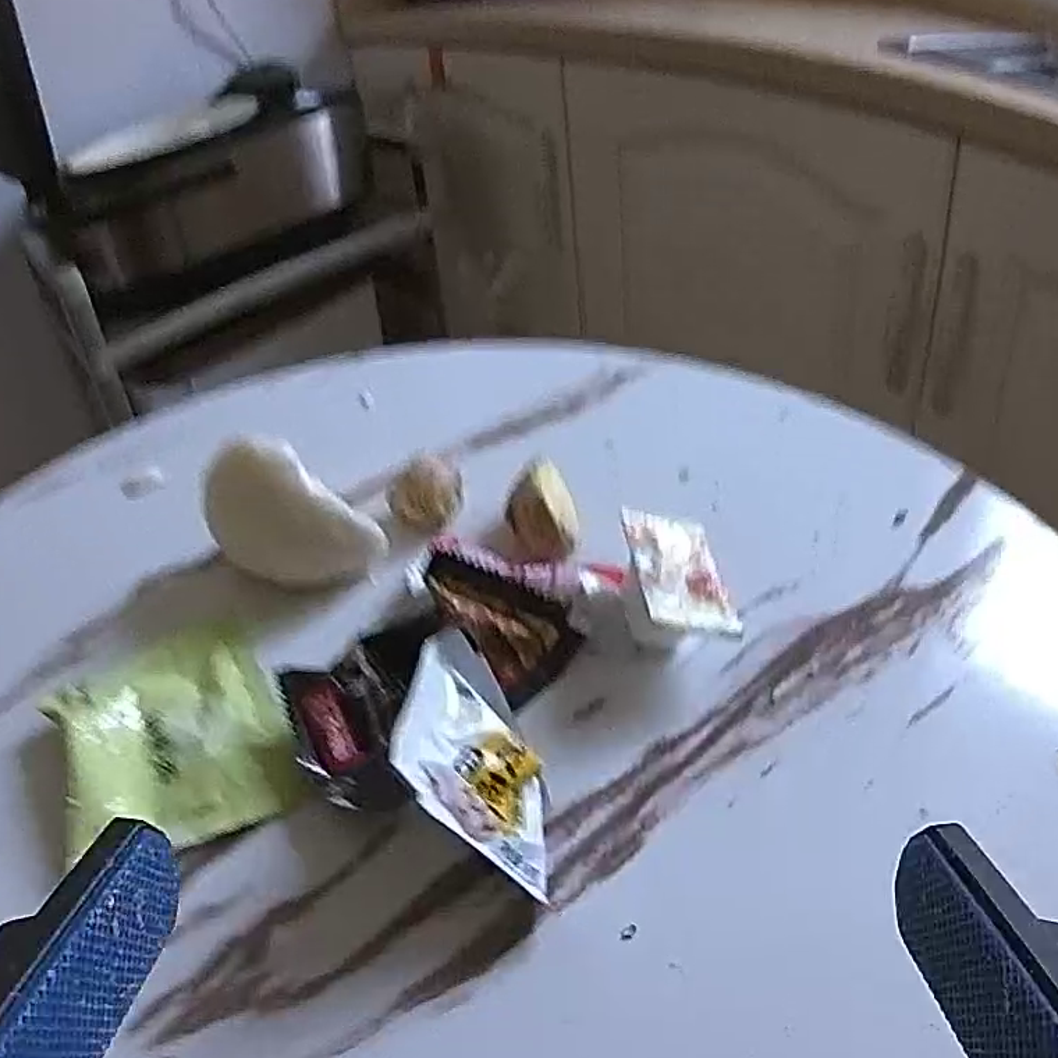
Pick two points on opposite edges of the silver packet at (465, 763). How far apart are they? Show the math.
True span ≈ 6.3 cm
Opposite edges: (410, 682), (549, 886)
Apparent span = √((549 - 410)² + (886 - 682)²) = 247 px
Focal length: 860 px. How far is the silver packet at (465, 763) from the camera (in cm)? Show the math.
Distance = focal length × true span / apparent span = 860 × 6.3 / 247 = 21.9 cm
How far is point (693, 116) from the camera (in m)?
0.657
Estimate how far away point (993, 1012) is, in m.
0.077
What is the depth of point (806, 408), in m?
0.352
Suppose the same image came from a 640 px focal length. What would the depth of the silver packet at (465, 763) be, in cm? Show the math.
Distance = focal length × true span / apparent span = 640 × 6.3 / 247 = 16.3 cm
